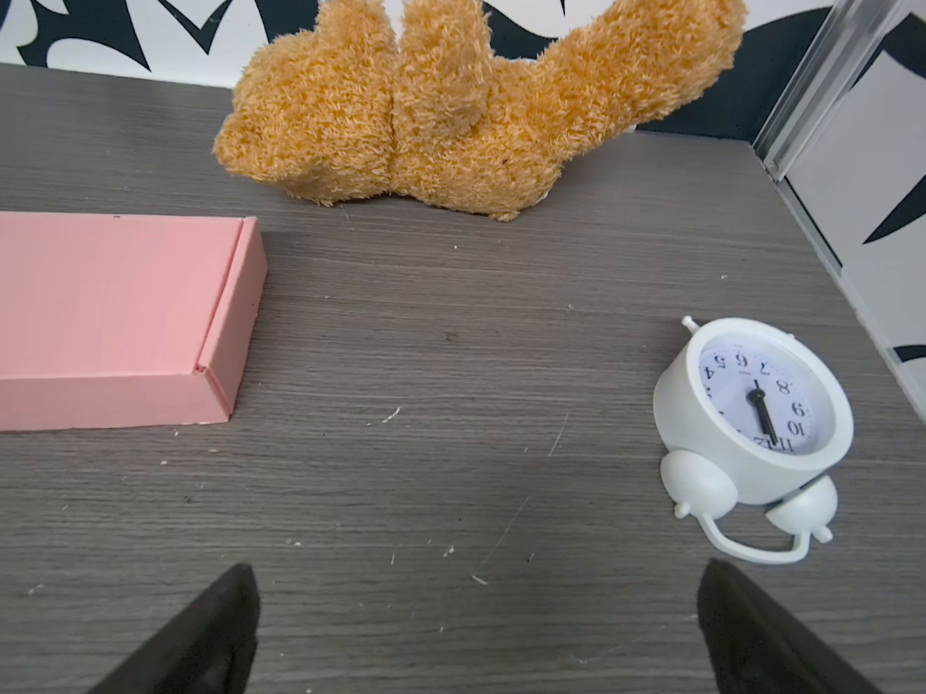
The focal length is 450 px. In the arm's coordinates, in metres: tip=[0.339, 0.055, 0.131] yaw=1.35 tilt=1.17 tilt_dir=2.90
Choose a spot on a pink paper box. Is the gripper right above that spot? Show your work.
Pink paper box: pixel (36, 319)
Where the gripper would land: (462, 661)
Error right in the picture ≈ -0.205 m
Error up in the picture ≈ 0.119 m
Picture right, in the arm's axes = (cos(yaw), sin(yaw)) = (cos(1.35), sin(1.35)) = (0.219, 0.976)
Picture up, in the arm's axes = (-sin(yaw), cos(yaw)) = (-0.976, 0.219)
Move = error right × picture right + error up × picture up = -0.205 × (0.219, 0.976) + 0.119 × (-0.976, 0.219) = (-0.161, -0.174) m
New position = tip + move = (0.339, 0.055) + (-0.161, -0.174) = (0.178, -0.119) m
Distance to move = √((-0.161)² + (-0.174)²) = 0.237 m
Lined up (within 0.02 m)? 0.237 ≥ 0.02, so no
